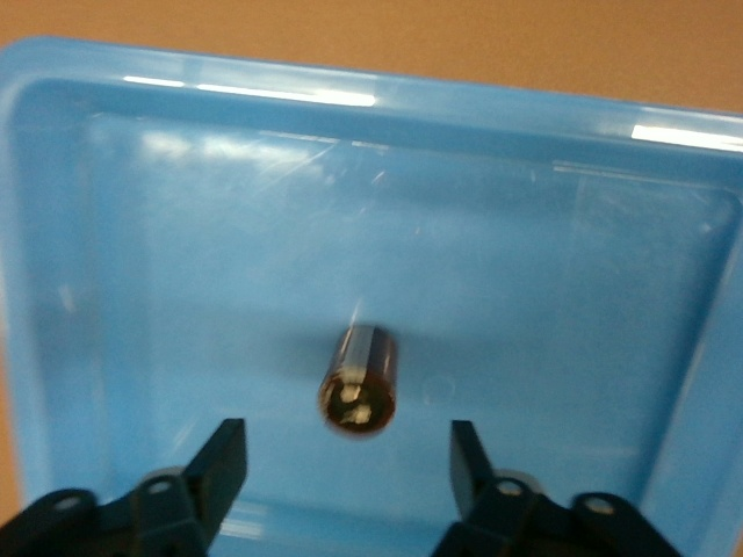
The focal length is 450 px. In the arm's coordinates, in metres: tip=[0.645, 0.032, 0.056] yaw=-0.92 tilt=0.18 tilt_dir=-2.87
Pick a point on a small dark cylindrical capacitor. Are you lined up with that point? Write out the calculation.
Small dark cylindrical capacitor: pixel (356, 389)
Spot straight below the gripper: (348, 444)
Offset right in the image: about 0.004 m
Offset up in the image: about 0.022 m
Image right, in the arm's axes = (cos(yaw), sin(yaw)) = (cos(-0.92), sin(-0.92)) = (0.606, -0.796)
Image up, in the arm's axes = (-sin(yaw), cos(yaw)) = (0.796, 0.606)
Move = offset right * image right + offset up * image up = 0.004 * (0.606, -0.796) + 0.022 * (0.796, 0.606) = (0.020, 0.010) m
Target = tip + move = (0.645, 0.032) + (0.020, 0.010) = (0.665, 0.042) m
Length of the move = sqrt(0.020^2 + 0.010^2) = 0.022 m
Lined up (within 0.02 m)? 0.022 >= 0.02, so no
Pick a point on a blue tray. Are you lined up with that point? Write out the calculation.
Blue tray: pixel (210, 211)
Spot straight below the gripper: (348, 444)
Offset right in the image: about -0.066 m
Offset up in the image: about 0.083 m
Image right, in the arm's axes = (cos(yaw), sin(yaw)) = (cos(-0.92), sin(-0.92)) = (0.606, -0.796)
Image up, in the arm's axes = (-sin(yaw), cos(yaw)) = (0.796, 0.606)
Move = offset right * image right + offset up * image up = -0.066 * (0.606, -0.796) + 0.083 * (0.796, 0.606) = (0.026, 0.103) m
Target = tip + move = (0.645, 0.032) + (0.026, 0.103) = (0.671, 0.135) m
Length of the move = sqrt(0.026^2 + 0.103^2) = 0.106 m
Lined up (within 0.02 m)? 0.106 >= 0.02, so no
